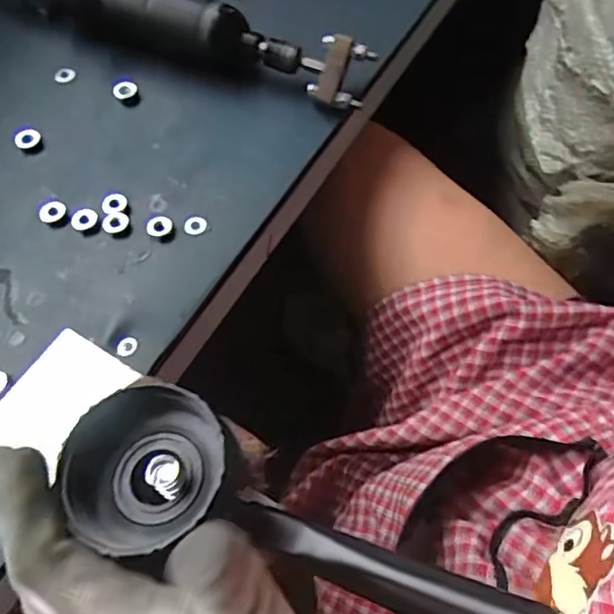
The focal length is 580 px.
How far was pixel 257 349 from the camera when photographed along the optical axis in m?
0.840

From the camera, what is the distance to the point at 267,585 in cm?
20.8

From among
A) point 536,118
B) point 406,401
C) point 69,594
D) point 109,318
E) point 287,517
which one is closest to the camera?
point 69,594

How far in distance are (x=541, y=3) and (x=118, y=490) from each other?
0.508 meters

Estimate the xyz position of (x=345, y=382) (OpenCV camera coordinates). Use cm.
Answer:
(5.6, 11.1, 85.3)

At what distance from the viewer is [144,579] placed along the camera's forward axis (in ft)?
0.693

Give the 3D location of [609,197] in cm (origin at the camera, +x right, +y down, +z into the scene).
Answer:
(20.9, -7.6, 39.7)

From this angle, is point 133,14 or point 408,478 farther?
point 133,14

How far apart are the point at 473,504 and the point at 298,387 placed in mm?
544

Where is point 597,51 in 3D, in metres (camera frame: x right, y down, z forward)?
(0.202, -0.178, 0.401)

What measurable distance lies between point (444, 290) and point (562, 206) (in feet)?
0.420

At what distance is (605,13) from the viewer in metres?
0.406

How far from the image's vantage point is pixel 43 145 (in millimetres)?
381

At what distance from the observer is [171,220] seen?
350mm

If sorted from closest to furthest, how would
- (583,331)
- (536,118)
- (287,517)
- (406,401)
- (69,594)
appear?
(69,594), (287,517), (583,331), (406,401), (536,118)

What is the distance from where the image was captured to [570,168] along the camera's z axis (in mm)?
446

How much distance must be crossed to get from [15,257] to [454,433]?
0.952 feet

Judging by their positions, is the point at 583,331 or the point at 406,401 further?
the point at 406,401

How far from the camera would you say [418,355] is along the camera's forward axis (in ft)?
1.358

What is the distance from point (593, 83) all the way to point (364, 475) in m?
0.324

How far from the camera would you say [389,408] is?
0.454 metres

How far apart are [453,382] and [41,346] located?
0.847ft

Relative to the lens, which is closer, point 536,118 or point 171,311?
point 171,311
